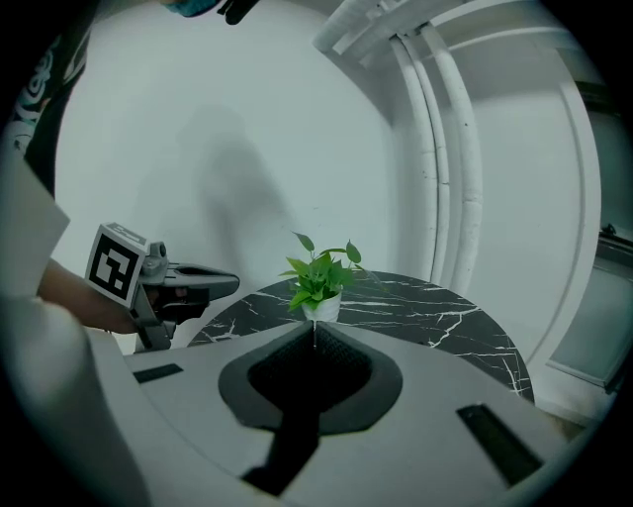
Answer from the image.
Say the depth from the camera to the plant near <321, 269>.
336 mm
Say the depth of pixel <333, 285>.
311 mm
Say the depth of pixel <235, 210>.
491 mm
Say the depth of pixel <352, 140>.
660 mm
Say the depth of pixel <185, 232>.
414 mm
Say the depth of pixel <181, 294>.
136 mm
